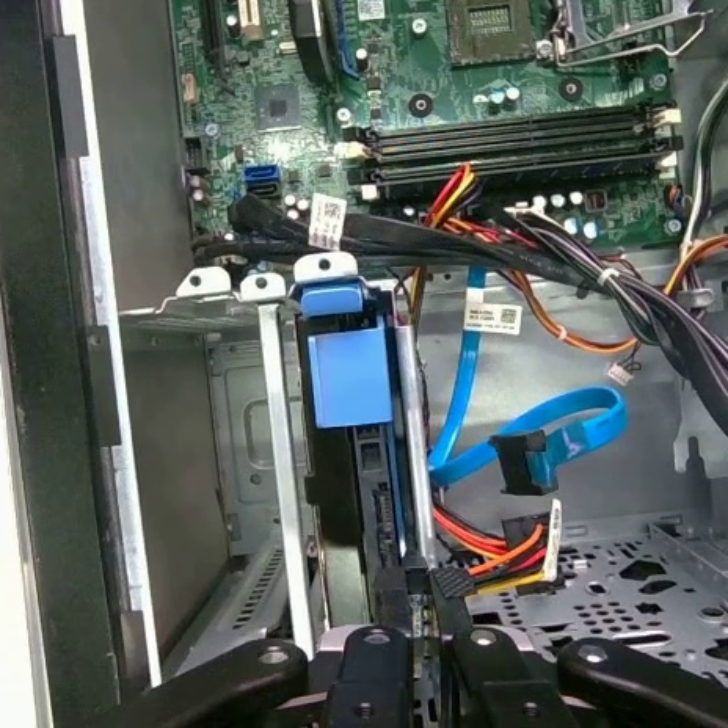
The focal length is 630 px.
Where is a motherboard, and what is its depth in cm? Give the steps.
Position in the image: (353, 88)
Edges: (182, 110), (673, 110)
Span in the image = 673 - 182 = 491 px
True span ≈ 24.0 cm
Distance = focal length · true span / span in the image = 630 · 24.0 / 491 = 30.8 cm
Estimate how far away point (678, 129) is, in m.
0.314
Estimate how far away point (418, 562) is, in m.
0.177
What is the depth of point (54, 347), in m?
0.158
